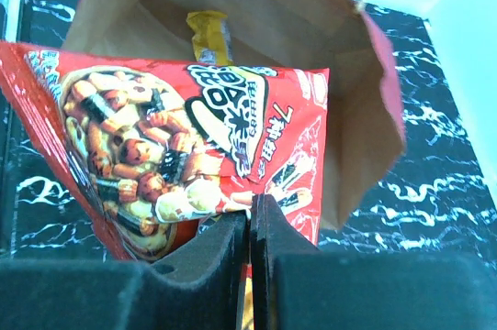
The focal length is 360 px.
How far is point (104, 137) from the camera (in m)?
0.113
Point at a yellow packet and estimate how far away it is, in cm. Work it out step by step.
Pixel: (211, 39)
Edges: (192, 40), (230, 36)
Span in the image = √((230 - 192)² + (40 - 36)²) = 38 px
Real span ≈ 5.0 cm
Depth = focal length · real span / span in the image = 360 · 5.0 / 38 = 47.4 cm
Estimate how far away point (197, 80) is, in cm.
12.8
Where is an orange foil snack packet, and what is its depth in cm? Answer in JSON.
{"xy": [163, 145], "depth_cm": 11.6}
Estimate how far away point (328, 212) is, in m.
0.401
